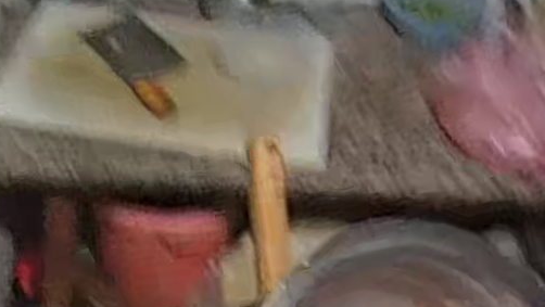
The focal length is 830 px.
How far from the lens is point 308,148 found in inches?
43.26

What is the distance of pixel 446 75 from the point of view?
1.207m

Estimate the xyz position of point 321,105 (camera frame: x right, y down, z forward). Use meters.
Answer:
(0.067, -0.067, 1.179)

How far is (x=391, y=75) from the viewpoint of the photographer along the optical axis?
4.185 ft

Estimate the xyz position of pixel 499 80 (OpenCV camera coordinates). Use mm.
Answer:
(292, -95, 1134)

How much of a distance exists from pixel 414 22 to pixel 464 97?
0.712 ft

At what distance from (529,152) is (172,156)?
461mm

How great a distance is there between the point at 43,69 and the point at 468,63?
59.6 cm

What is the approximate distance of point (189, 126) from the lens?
1099mm

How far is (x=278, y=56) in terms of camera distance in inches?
48.68

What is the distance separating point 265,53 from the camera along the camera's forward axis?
1233 millimetres

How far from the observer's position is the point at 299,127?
3.686 ft

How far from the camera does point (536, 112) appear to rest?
1122 millimetres

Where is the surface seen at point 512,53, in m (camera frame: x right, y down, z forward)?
(0.309, -0.131, 1.137)

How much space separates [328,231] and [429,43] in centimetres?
35.3

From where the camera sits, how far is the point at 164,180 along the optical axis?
1078 millimetres
